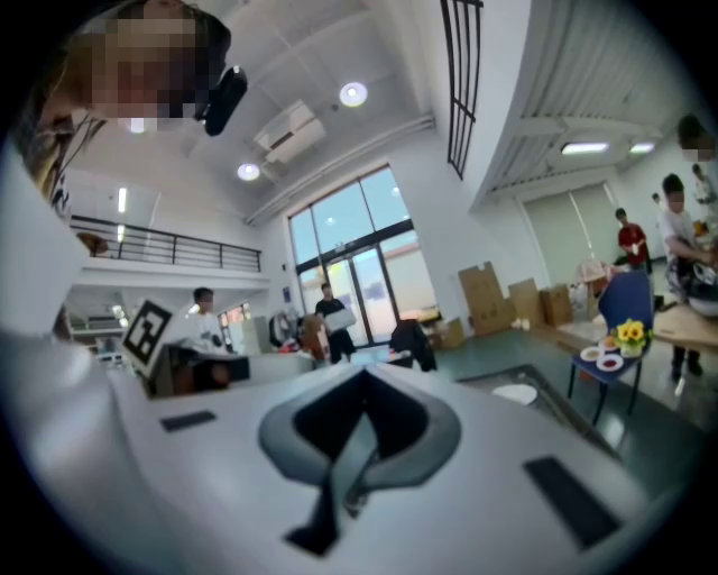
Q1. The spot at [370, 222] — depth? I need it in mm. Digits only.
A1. 4152

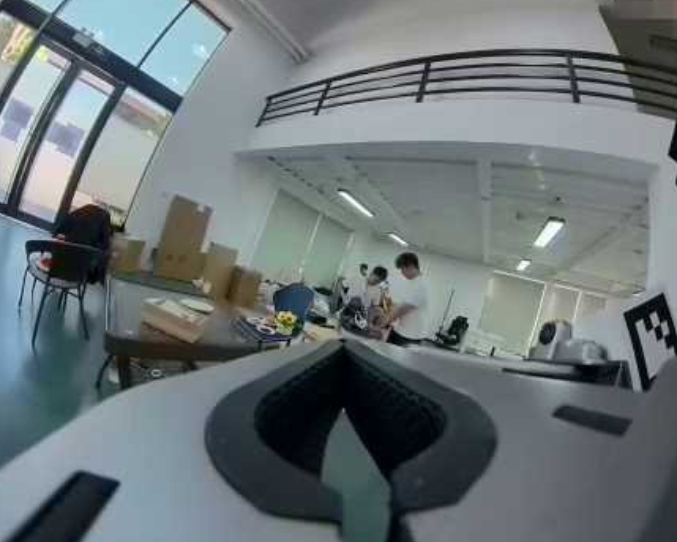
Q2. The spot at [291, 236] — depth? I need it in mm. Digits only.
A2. 5604

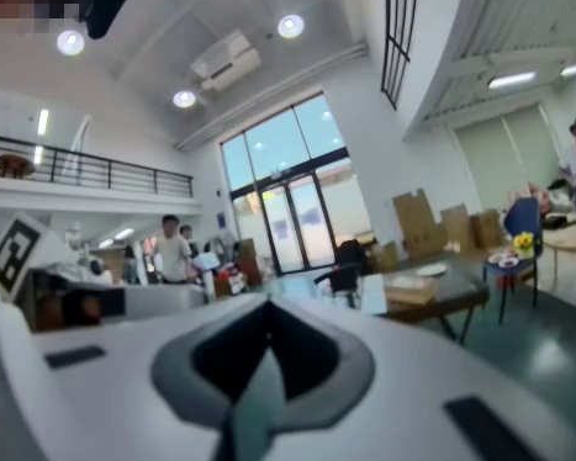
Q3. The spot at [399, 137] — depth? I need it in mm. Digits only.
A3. 3491

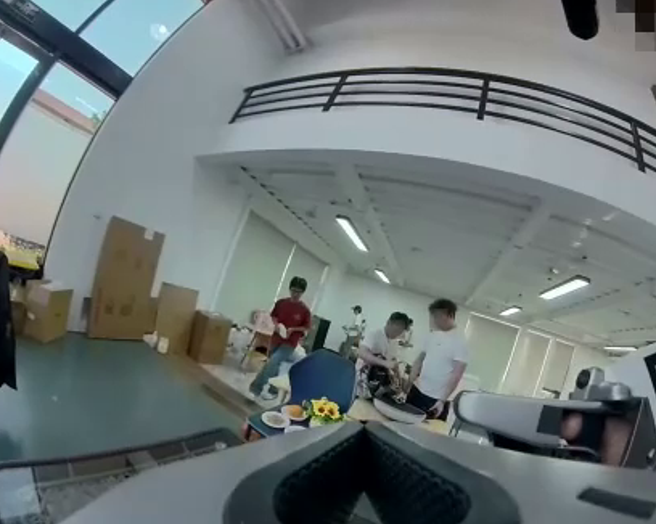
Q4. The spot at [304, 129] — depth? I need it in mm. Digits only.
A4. 2308

